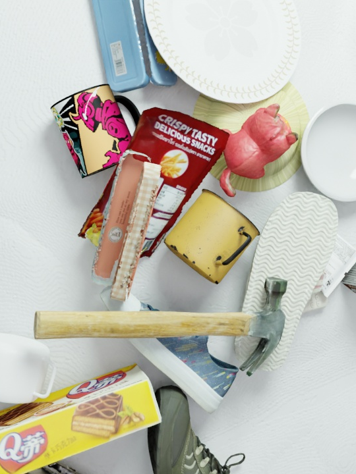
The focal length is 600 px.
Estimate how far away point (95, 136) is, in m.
0.758
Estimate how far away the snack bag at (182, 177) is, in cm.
78.0
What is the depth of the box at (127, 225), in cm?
73.5
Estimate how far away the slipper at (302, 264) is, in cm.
86.6
